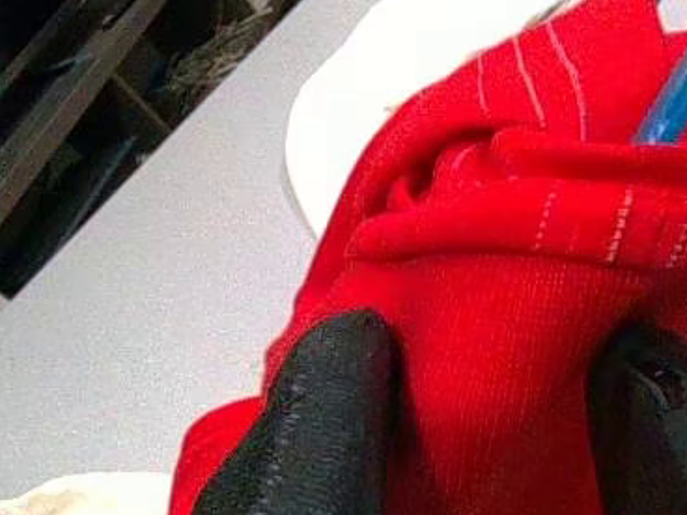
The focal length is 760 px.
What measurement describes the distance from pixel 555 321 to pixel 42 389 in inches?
19.59

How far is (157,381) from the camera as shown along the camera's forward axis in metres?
0.434

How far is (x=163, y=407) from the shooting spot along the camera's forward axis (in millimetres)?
412

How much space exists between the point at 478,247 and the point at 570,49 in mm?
63

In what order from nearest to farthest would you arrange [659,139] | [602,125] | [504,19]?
1. [659,139]
2. [602,125]
3. [504,19]

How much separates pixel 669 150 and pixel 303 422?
0.052 metres

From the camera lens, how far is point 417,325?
90 mm

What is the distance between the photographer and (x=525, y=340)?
8.0 centimetres

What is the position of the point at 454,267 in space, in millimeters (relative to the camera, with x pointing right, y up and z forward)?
(13, -1, 86)

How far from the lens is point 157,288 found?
20.22 inches

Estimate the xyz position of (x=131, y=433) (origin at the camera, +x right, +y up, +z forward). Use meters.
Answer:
(-0.112, -0.094, 0.414)

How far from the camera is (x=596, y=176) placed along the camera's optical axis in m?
0.087

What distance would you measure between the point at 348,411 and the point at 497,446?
0.022m

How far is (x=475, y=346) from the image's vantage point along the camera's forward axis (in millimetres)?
82

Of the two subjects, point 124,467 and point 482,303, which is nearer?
point 482,303

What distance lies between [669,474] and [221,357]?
0.359 meters

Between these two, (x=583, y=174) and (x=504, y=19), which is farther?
(x=504, y=19)

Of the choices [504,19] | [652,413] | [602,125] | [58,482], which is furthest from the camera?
[504,19]

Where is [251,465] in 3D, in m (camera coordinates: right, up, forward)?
(-0.008, -0.018, 0.066)

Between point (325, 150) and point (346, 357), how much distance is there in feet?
1.325

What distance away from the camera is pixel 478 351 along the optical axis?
8.2 centimetres

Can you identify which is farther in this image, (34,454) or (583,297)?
(34,454)

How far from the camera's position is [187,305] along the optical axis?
18.65 inches
